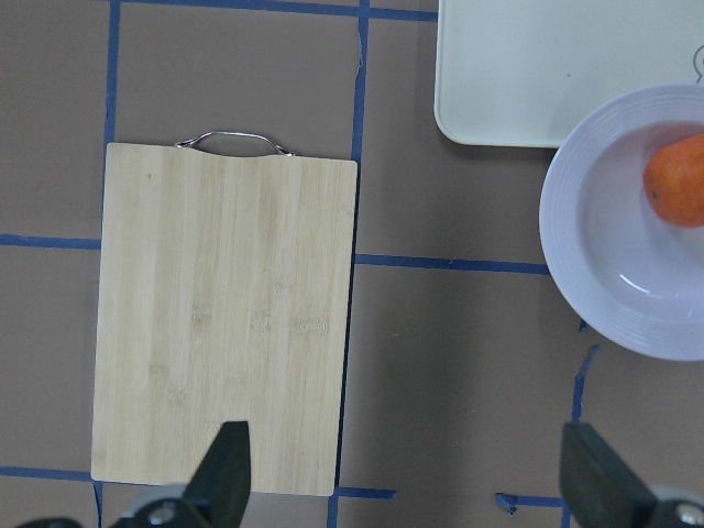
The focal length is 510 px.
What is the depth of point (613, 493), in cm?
11.7
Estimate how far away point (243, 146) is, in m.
0.501
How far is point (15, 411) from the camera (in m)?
0.517
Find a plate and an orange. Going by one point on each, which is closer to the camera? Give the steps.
Plate: at (627, 268), depth ≈ 48.8 cm
Orange: at (673, 175), depth ≈ 43.0 cm
Depths: 43.0 < 48.8
Closer to the camera: orange
